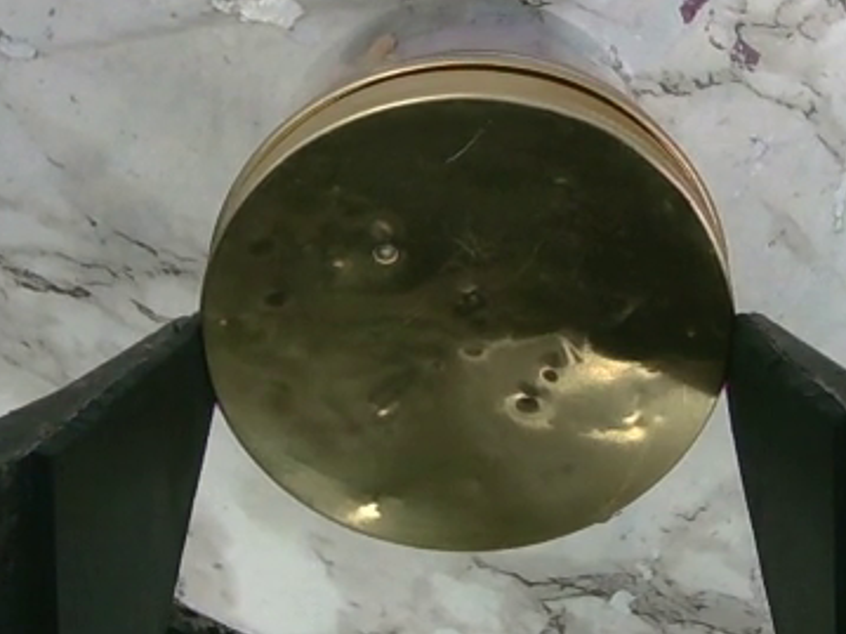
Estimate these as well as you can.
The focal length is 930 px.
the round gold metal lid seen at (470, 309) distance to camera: 14.1 cm
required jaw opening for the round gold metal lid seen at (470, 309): 8.0 cm
